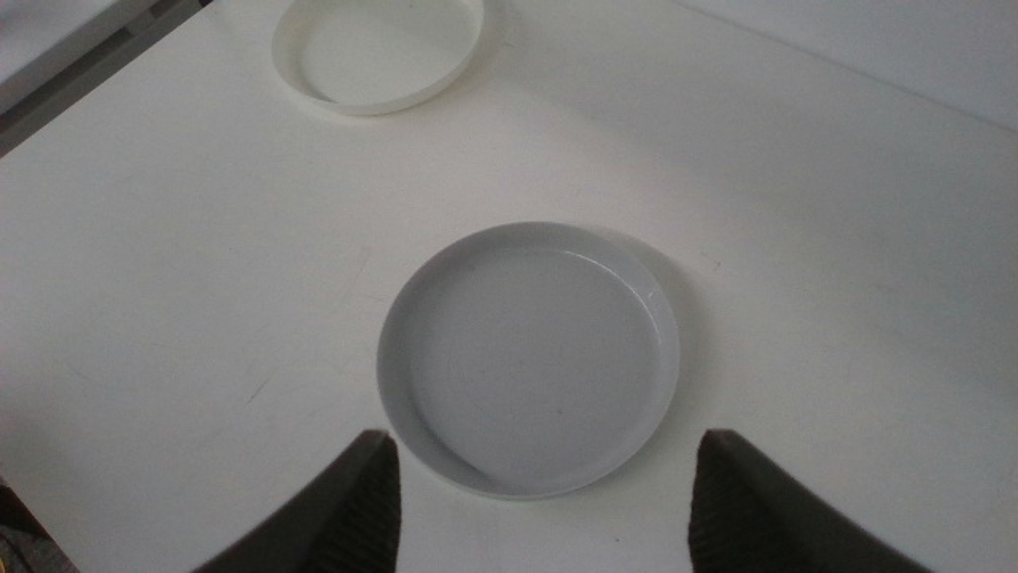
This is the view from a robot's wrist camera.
Operator: How wide is the light grey bowl @ (528,358) from the gripper's point of view, in inches? No need to be exact. Answer in JSON.
Robot: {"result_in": 7}
Operator: Would you say the white bowl @ (379,51) or the light grey bowl @ (528,358) is farther from the camera? Answer in JSON.
Robot: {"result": "white bowl"}
Operator: Please compute the straight-line distance between the white bowl @ (379,51) and the light grey bowl @ (528,358). Answer in inches. No need to be exact. Answer in JSON.
Robot: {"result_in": 13}
